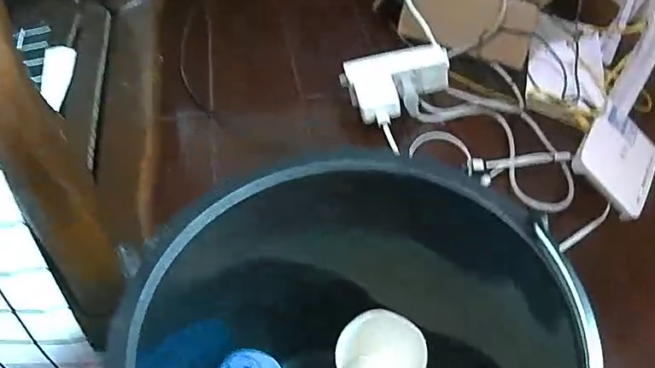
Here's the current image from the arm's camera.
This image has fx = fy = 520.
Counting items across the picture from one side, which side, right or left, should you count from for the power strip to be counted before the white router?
Left.

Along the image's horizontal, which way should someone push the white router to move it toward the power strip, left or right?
Left.

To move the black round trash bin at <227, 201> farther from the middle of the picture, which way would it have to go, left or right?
Left.

